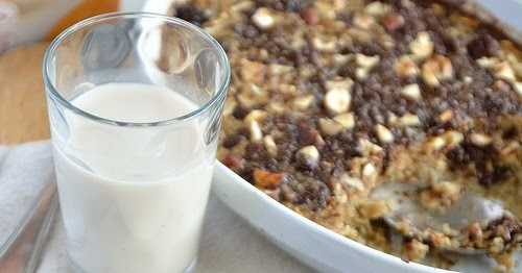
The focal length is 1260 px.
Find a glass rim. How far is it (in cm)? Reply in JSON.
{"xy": [136, 124], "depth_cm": 43.9}
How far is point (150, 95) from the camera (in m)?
0.48
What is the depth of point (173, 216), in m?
0.48
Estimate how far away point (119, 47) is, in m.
0.50
